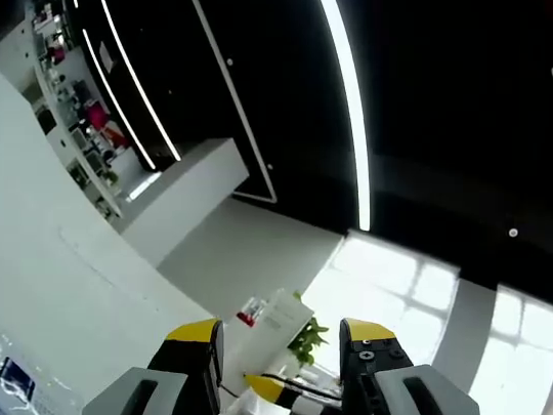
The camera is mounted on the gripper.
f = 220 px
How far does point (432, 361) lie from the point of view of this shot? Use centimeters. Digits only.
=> 140
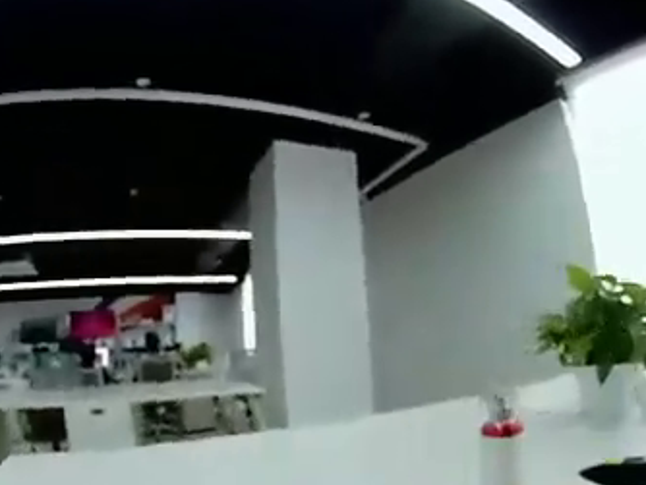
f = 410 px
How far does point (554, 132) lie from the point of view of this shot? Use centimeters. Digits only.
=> 239
